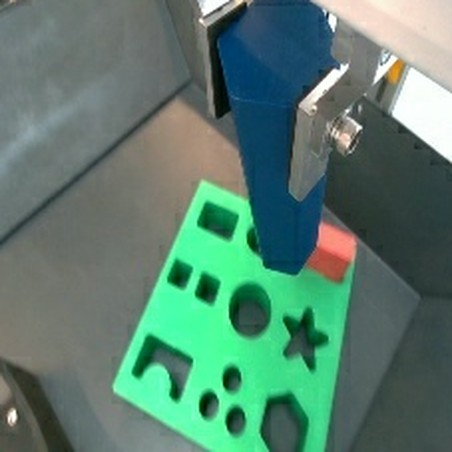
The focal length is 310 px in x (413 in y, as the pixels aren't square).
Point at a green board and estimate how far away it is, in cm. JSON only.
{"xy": [229, 351], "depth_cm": 35.9}
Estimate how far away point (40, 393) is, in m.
0.37
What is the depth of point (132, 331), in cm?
41.5
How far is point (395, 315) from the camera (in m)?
0.43
